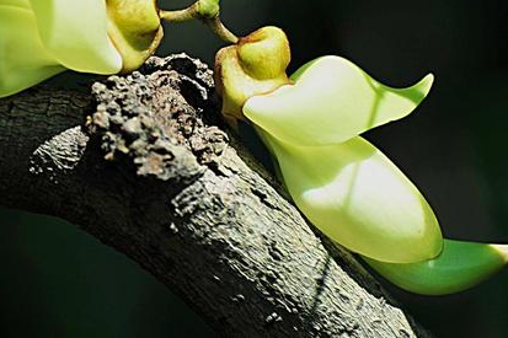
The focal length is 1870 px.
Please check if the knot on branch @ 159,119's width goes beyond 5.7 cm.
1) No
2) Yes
1) No

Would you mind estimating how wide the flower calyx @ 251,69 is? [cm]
1.5 cm

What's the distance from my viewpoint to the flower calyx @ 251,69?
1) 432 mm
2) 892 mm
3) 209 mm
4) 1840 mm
1) 432 mm

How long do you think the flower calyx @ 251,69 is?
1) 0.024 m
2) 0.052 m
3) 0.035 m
1) 0.024 m

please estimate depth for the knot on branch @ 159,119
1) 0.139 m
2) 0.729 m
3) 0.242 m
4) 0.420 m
4) 0.420 m

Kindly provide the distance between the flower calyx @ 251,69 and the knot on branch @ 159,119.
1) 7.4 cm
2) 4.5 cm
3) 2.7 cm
3) 2.7 cm

